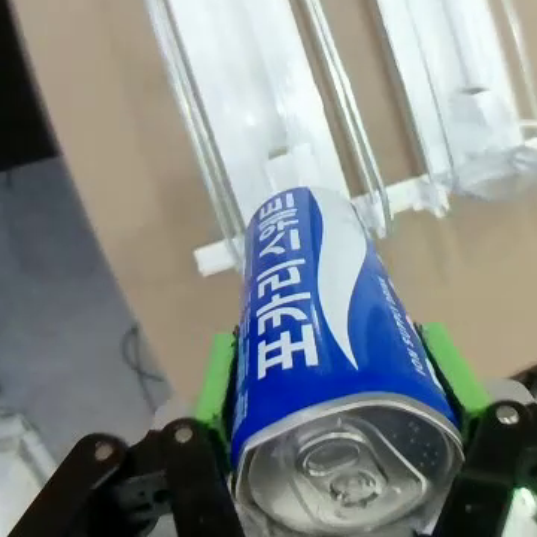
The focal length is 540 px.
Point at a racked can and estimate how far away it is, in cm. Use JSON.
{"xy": [345, 436], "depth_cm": 10.2}
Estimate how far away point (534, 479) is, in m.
0.10
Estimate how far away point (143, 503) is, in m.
0.10
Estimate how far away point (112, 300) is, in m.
1.27
